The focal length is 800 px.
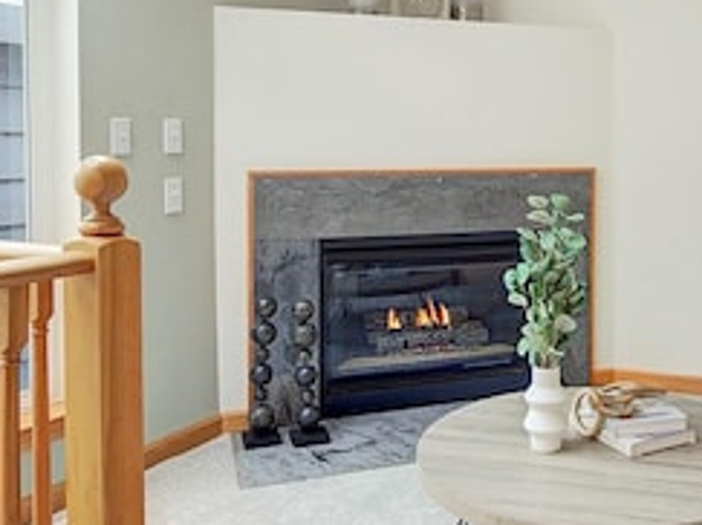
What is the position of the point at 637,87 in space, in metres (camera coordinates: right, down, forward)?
(1.31, -0.80, 3.43)

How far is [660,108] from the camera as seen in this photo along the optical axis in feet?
11.1

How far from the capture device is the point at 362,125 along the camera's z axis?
3.36 metres

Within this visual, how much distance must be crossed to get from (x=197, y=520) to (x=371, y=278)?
47.0 inches

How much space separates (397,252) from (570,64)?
114 cm

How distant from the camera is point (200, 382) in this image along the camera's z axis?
132 inches

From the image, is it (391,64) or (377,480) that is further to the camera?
(391,64)

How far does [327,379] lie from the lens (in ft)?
11.4

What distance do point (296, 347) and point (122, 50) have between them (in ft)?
4.15

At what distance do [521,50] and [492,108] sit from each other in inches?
11.5

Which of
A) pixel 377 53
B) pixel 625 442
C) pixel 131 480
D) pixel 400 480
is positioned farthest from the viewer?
pixel 377 53

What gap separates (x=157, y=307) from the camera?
3.13 m

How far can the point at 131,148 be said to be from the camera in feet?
9.80

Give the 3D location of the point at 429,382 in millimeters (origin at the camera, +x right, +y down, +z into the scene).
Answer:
(362, 499, 3532)

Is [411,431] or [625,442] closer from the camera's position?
[625,442]

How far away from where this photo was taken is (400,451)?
3.07 meters

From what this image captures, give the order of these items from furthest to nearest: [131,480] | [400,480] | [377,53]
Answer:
[377,53], [400,480], [131,480]

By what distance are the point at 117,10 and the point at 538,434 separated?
2.01 metres

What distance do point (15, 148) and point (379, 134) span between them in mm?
1284

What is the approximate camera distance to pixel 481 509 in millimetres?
1754

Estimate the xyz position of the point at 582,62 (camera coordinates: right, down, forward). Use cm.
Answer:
(105, -91, 344)

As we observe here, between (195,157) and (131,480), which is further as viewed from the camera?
(195,157)

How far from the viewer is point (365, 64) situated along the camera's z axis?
333 cm
